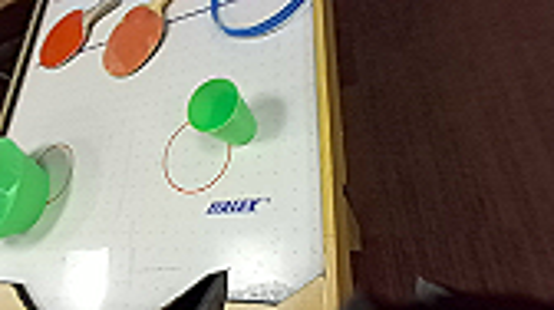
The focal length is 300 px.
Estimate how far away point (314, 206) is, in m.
0.366
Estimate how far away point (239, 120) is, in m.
0.374
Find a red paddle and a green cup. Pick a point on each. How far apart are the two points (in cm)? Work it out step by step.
Red paddle: at (67, 34), depth ≈ 71.2 cm
Green cup: at (219, 113), depth ≈ 43.8 cm
Offset across the image ≈ 47.5 cm
Depth offset = 71.2 - 43.8 = 27.4 cm
Straight-line distance = √(offset across the image² + depth offset²) = √(47.5² + 27.4²) = 54.8 cm
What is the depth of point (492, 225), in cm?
92.2
